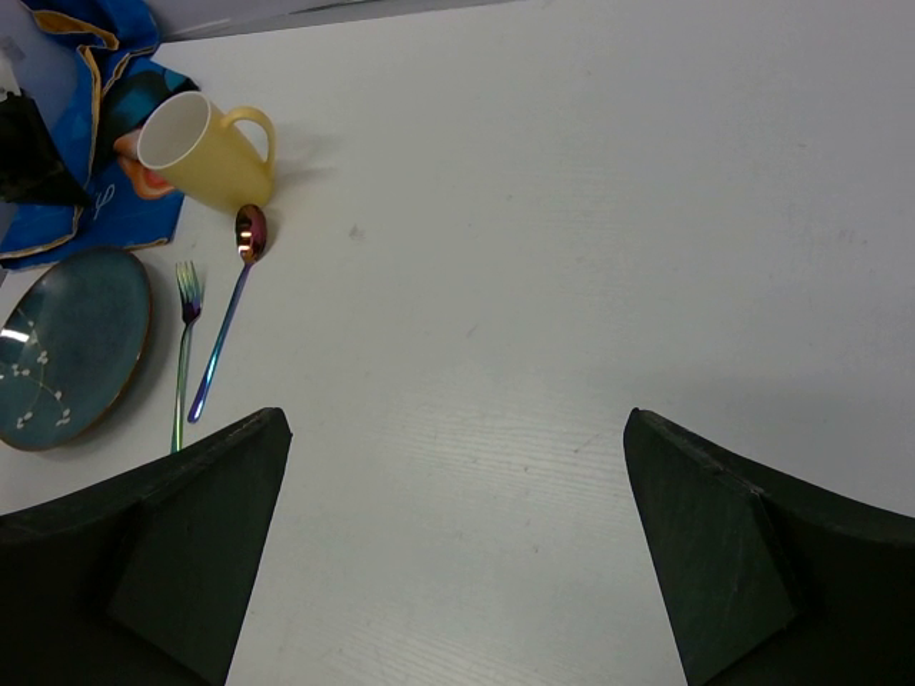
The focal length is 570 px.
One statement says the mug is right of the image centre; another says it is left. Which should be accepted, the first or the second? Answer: the second
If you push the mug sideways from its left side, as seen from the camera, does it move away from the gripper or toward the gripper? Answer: toward the gripper
